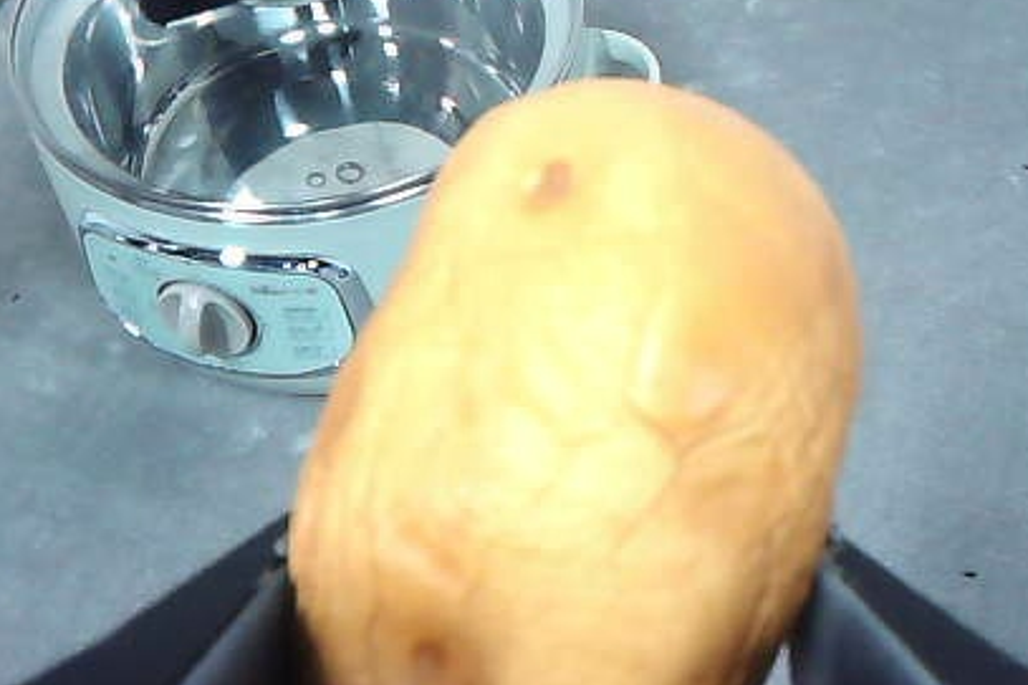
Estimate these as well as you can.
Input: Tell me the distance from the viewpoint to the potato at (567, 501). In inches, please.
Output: 3.7 inches
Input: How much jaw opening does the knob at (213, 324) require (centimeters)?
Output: 3.7 centimeters
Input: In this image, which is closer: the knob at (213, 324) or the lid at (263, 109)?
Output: the knob
